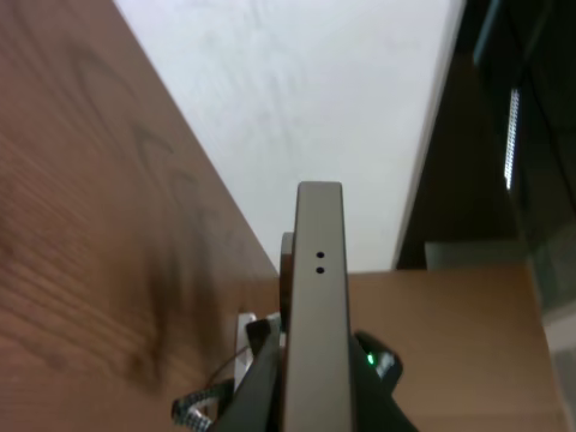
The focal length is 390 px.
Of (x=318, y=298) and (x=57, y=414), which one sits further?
(x=57, y=414)

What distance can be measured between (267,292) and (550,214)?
2750 millimetres

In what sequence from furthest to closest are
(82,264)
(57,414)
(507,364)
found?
(507,364)
(82,264)
(57,414)

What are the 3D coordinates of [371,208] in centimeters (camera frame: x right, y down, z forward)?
(18.0, -1.7, 82.8)

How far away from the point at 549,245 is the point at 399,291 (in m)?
2.494

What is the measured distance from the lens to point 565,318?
1969 millimetres

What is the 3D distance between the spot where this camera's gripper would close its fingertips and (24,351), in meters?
0.281

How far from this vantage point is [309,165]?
0.692 m

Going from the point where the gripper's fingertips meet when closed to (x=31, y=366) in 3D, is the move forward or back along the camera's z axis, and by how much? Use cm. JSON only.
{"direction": "forward", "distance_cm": 20.1}

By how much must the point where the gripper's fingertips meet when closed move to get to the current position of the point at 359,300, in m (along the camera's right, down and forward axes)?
(0.211, 0.223, 1.076)

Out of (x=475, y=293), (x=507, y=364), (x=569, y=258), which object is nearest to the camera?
(x=507, y=364)

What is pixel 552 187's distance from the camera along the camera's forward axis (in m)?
2.819

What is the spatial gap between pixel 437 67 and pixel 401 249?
0.646 meters

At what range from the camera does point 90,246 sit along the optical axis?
0.366 m

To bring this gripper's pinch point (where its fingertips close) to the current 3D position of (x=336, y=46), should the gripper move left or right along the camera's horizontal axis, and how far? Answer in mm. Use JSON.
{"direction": "right", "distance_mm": 50}

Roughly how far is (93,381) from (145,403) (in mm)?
107

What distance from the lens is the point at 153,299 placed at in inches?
18.63

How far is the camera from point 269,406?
63 mm

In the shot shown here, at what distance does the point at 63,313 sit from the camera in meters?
0.329

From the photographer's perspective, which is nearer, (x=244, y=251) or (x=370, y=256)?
(x=244, y=251)

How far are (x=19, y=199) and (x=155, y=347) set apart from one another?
0.246m

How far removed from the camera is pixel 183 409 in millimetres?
380

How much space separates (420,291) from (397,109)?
0.741 metres

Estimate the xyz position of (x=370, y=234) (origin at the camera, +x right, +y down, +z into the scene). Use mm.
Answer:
(205, 46, 956)

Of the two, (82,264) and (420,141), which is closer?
(82,264)

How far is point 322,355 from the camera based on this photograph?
7.5cm

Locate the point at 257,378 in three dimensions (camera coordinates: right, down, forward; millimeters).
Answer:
(-5, 30, 71)
